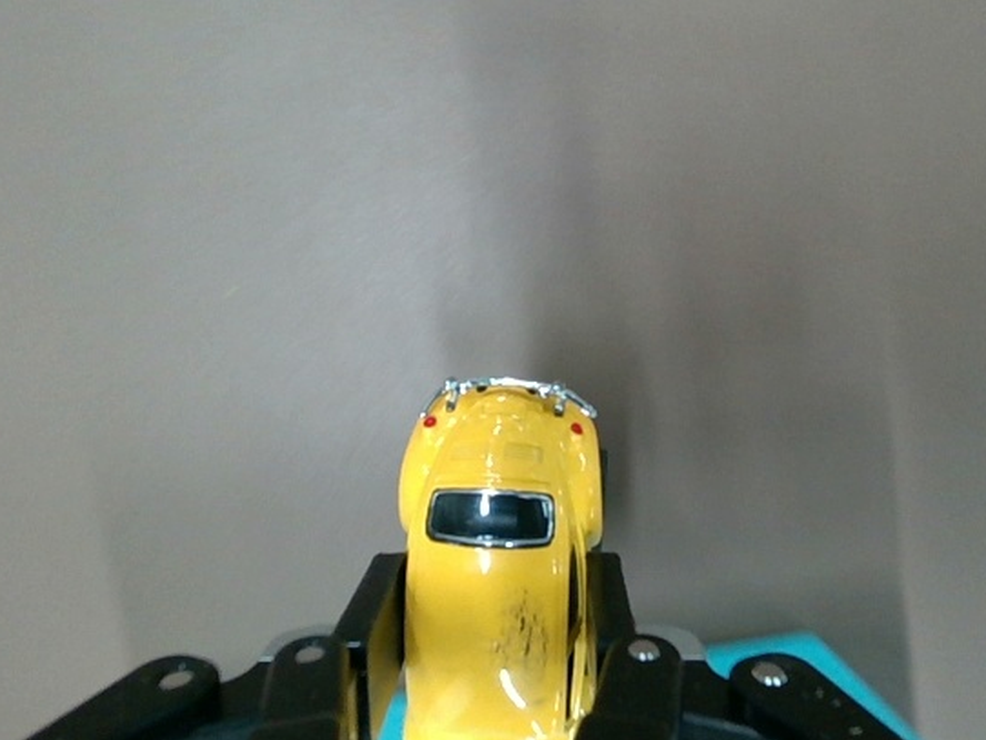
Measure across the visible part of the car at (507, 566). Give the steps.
Physical span ~ 3.8 cm
Opposite edges: (406, 566), (590, 566)
Apparent span = 590 - 406 = 184 px
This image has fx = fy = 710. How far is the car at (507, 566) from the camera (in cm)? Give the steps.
Depth = focal length * physical span / apparent span = 710 * 3.8 / 184 = 14.7 cm
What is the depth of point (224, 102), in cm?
26.5
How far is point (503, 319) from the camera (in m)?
0.275
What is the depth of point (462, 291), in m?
0.273
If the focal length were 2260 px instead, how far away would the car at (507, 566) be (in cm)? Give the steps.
Depth = focal length * physical span / apparent span = 2260 * 3.8 / 184 = 46.7 cm
